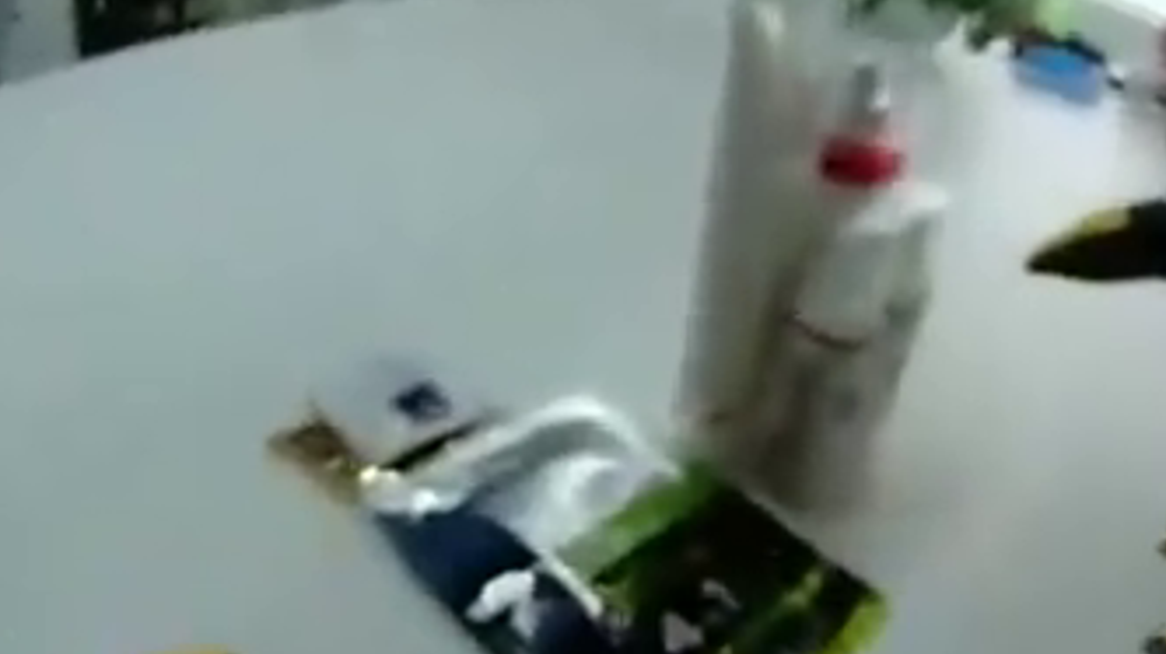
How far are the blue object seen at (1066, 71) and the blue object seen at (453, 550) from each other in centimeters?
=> The estimated distance from the blue object seen at (453, 550) to the blue object seen at (1066, 71) is 123.4 centimeters.
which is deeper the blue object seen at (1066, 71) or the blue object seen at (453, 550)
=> For the blue object seen at (1066, 71) versus the blue object seen at (453, 550), the deeper object is the blue object seen at (1066, 71).
